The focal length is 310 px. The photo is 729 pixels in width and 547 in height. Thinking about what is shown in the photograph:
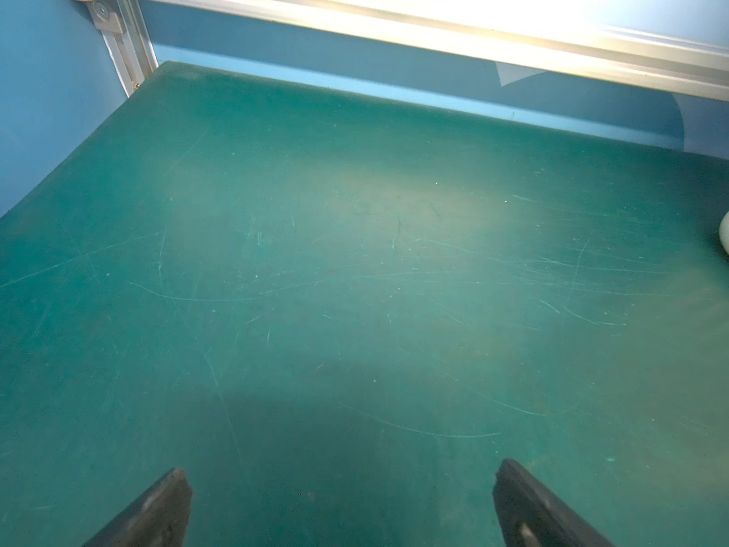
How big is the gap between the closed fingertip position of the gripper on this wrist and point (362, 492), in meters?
0.059

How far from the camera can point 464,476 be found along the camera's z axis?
14.7 centimetres

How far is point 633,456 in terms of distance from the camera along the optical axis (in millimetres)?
169

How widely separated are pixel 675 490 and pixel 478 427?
103mm

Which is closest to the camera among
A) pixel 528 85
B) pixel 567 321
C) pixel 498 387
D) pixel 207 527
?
pixel 207 527

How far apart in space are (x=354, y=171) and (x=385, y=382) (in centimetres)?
17.6

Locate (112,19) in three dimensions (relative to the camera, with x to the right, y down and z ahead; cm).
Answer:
(-23.7, -22.2, 28.6)

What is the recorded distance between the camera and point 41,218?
192 mm

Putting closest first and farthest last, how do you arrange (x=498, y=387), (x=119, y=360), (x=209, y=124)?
(x=119, y=360)
(x=498, y=387)
(x=209, y=124)

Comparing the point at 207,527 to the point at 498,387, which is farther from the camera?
the point at 498,387

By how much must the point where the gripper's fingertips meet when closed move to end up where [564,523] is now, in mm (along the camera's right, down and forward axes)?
(49, -10, -27)

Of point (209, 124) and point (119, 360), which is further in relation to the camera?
point (209, 124)

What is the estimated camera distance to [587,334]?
0.212 meters

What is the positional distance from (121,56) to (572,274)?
1.493 feet

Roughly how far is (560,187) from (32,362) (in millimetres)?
408

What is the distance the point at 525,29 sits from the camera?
301 millimetres

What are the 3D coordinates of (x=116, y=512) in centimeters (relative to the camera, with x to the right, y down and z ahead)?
(-10.4, 9.3, 11.3)

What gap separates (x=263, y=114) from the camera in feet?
0.999

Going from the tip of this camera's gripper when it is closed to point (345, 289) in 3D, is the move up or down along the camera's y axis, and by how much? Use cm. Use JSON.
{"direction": "up", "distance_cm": 4.7}

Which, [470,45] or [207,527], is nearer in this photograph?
[207,527]

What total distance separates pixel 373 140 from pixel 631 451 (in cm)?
28.3

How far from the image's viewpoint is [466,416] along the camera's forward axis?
16.5cm

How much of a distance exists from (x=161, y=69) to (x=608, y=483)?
485 mm

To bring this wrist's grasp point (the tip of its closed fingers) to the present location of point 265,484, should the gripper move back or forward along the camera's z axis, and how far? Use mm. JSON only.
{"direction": "forward", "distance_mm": 40}

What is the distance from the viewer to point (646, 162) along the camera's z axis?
36.3 centimetres

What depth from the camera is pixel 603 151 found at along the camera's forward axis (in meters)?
0.364

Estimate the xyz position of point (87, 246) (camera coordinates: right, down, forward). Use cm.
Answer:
(-18.0, -1.6, 18.5)
